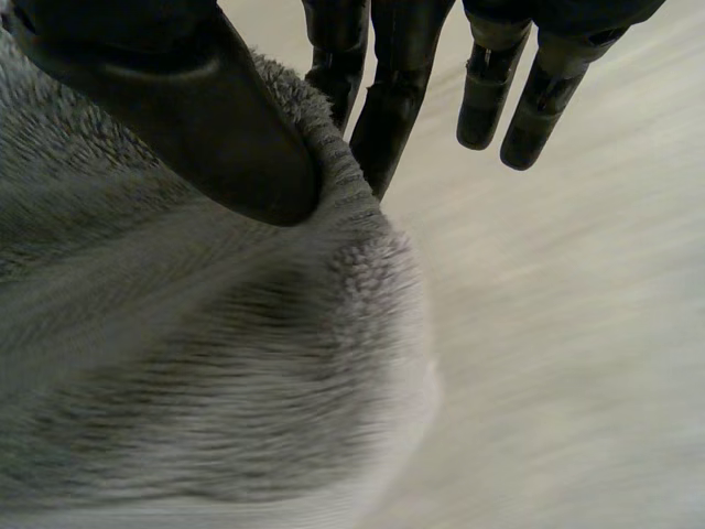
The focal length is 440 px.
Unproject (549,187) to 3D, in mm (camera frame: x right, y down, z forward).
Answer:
(265, -96, 571)

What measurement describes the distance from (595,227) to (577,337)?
14.4 centimetres

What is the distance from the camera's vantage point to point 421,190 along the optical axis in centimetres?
60.3

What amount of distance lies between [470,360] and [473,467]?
13.3cm

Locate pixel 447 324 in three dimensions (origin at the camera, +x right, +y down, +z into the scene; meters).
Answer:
(0.132, 0.085, 0.580)

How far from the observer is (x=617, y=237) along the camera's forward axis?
0.552 m

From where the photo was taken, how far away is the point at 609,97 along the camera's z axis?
554 mm

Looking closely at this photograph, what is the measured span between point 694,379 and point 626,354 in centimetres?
7.8

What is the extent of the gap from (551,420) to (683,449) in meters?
0.155

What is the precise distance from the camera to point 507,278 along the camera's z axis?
57.6 cm

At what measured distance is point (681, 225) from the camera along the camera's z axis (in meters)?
0.535

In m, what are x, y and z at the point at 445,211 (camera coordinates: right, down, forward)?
(0.133, -0.068, 0.595)

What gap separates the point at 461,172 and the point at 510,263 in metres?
0.140

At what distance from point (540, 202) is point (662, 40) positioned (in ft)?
0.812

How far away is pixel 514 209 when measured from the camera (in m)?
0.578

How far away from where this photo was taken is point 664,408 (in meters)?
0.533

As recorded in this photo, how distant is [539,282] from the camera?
0.568 meters

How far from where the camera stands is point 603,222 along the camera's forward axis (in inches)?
21.91
